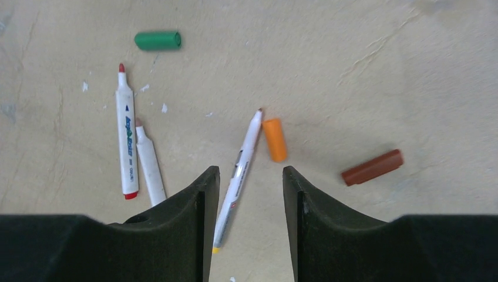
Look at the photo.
<question>Seen from the wrist camera, if a straight sideways move brings the gripper against the dark red-brown cap at (386, 163), which side of the dark red-brown cap at (386, 163), left or right, stays untouched?</question>
<answer>Right.</answer>
<question>Which would survive longer if the image were gradually cropped from the left: the dark red-brown cap at (386, 163) or the green cap at (151, 40)?</question>
<answer>The dark red-brown cap.</answer>
<question>Of the yellow cap at (272, 124) or the green cap at (151, 40), which one would someone be wrong to call the one on the right in this photo?</question>
<answer>The green cap.</answer>
